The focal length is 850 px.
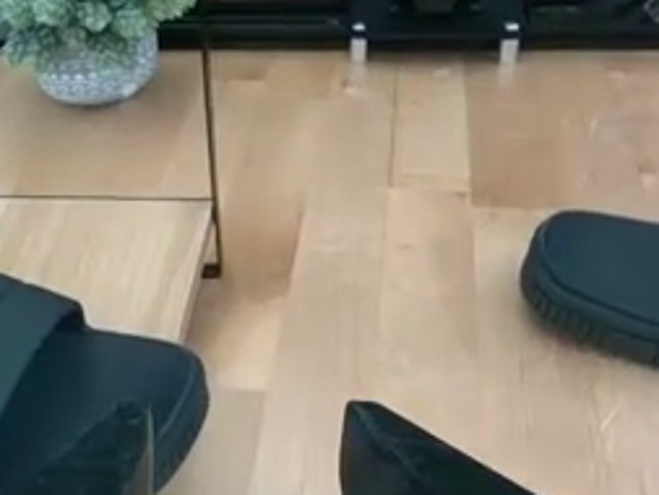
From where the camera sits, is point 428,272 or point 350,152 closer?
point 428,272

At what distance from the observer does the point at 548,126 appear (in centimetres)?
58.5

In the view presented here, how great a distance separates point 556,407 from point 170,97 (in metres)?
0.371

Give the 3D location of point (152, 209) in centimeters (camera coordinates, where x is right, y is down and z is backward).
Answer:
(-9.2, -1.9, -42.9)

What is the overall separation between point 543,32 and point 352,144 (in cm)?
19.2

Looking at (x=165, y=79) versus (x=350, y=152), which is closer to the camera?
(x=350, y=152)

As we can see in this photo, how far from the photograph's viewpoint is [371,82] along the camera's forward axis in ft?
2.097

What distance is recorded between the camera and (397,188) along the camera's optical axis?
527 mm

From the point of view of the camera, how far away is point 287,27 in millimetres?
683

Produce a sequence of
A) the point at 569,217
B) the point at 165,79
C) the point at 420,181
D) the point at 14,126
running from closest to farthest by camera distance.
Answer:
the point at 569,217 → the point at 420,181 → the point at 14,126 → the point at 165,79

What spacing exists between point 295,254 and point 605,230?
15.4cm

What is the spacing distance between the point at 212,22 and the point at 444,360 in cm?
40.0

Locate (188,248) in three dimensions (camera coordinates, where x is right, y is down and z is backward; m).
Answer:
(-0.068, 0.001, -0.403)

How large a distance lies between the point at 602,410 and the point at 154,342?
0.652 feet

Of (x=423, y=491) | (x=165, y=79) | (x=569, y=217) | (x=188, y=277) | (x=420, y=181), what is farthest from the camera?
(x=165, y=79)

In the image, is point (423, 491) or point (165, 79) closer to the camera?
point (423, 491)

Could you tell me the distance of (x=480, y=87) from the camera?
631 millimetres

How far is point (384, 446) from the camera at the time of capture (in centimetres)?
9.2

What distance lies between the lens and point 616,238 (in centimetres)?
42.6

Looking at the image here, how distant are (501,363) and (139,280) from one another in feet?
0.562

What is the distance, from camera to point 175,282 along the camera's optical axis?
0.382 metres

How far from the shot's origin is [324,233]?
489 mm

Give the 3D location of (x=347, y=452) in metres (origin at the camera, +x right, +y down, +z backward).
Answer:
(0.002, 0.024, -0.100)
